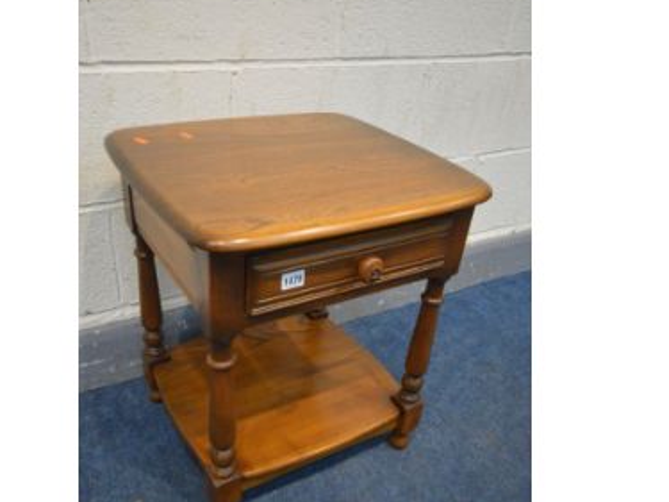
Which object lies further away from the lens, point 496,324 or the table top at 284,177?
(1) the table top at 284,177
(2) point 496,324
2
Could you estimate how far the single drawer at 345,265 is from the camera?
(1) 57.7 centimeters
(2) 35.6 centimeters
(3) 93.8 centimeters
3
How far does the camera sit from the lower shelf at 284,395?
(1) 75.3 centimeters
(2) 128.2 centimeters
2
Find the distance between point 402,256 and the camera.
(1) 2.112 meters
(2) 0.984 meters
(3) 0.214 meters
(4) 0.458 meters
2
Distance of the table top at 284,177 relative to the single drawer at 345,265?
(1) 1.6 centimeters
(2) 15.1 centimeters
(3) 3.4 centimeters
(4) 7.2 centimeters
2
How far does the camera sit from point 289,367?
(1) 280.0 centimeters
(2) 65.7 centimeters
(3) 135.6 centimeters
3
